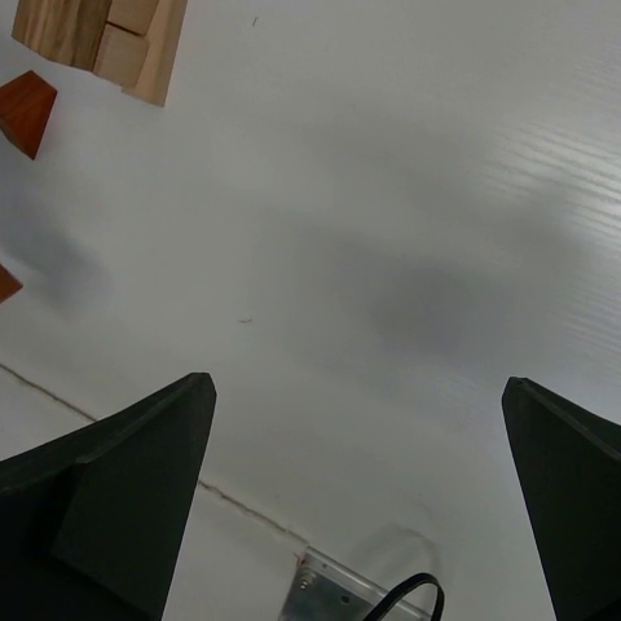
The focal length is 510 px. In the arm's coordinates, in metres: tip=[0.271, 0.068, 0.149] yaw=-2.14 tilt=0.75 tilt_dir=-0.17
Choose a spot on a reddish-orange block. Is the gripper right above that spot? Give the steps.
Reddish-orange block: at (20, 106)
Where the gripper would land: (452, 305)
Error right in the picture ≈ -0.306 m
Error up in the picture ≈ 0.133 m
Picture right, in the arm's axes = (cos(yaw), sin(yaw)) = (cos(-2.14), sin(-2.14)) = (-0.539, -0.842)
Picture up, in the arm's axes = (-sin(yaw), cos(yaw)) = (0.842, -0.539)
Move = error right * picture right + error up * picture up = -0.306 * (-0.539, -0.842) + 0.133 * (0.842, -0.539) = (0.277, 0.186) m
Target = tip + move = (0.271, 0.068) + (0.277, 0.186) = (0.548, 0.254) m
Distance to move = sqrt(0.277^2 + 0.186^2) = 0.334 m
Lined up (within 0.02 m)? 0.334 >= 0.02, so no
